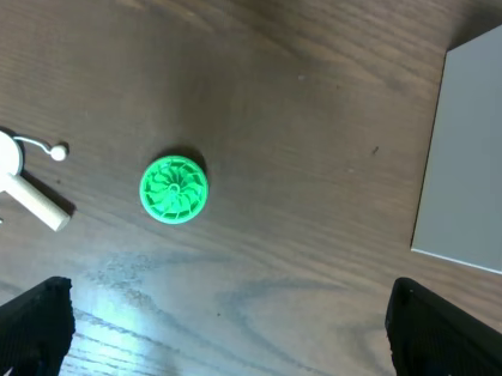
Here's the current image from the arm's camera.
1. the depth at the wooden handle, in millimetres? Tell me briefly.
Depth: 294mm.
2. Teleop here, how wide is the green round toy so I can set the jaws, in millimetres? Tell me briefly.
About 51mm, judging by the image.
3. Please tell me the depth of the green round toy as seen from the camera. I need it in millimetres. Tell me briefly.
Estimated at 297mm.
